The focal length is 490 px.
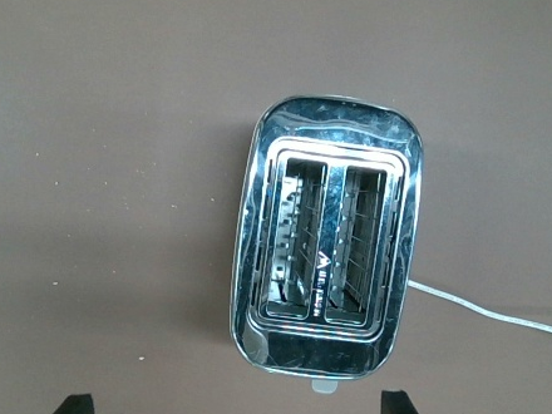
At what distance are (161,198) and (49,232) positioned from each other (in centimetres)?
14.4

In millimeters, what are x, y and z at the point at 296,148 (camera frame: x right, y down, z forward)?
(17, -49, 413)

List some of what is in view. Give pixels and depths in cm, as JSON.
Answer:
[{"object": "toaster", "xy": [326, 251], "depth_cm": 41.9}]

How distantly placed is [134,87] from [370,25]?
0.293m

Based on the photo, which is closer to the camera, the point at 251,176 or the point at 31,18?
the point at 251,176

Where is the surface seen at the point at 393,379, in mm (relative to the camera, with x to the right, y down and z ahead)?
(150, 221, 613)

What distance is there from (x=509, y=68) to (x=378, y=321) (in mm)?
378

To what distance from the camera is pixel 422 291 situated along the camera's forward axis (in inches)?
23.97

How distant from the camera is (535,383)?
0.620m

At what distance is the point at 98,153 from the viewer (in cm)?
58.7

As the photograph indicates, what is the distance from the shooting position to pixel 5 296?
591 millimetres

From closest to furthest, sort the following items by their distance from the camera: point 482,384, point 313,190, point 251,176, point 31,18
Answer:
point 251,176 < point 313,190 < point 31,18 < point 482,384

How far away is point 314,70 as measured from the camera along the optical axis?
593 mm

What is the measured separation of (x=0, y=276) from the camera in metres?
0.589

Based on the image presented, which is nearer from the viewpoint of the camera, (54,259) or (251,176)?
(251,176)

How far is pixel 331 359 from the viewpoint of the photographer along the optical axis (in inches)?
16.57

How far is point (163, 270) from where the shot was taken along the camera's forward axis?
596 mm

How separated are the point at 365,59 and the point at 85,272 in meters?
0.430
